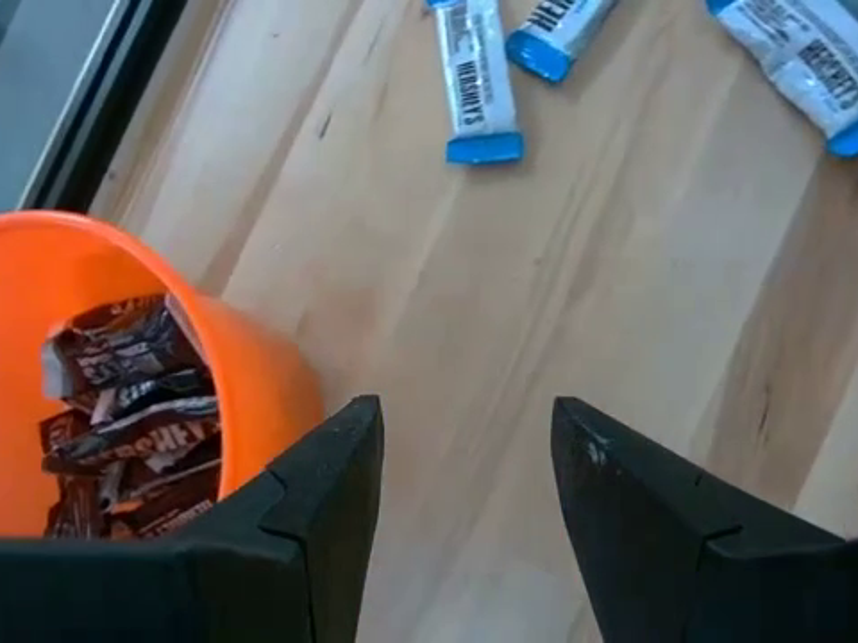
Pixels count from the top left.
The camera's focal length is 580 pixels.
**Question:** Suppose the dark brown candy bar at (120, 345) and a cup placed at the exact middle of the image trade positions. Which way does the cup travel, left or right?
**Answer:** left

**Question:** Would it be wrong to say the dark brown candy bar is in the right half of the picture?
**Answer:** yes

